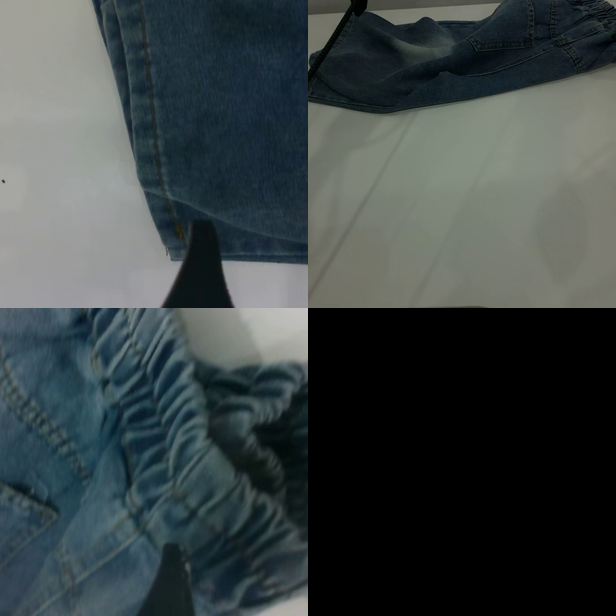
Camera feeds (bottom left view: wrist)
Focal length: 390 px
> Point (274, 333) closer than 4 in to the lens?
No
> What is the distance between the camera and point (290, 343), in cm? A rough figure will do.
I'd estimate 16 cm.
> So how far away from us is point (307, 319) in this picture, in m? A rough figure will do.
The depth is 0.16 m.
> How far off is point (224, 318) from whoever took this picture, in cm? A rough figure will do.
19 cm, roughly.
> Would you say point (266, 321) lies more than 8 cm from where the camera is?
Yes
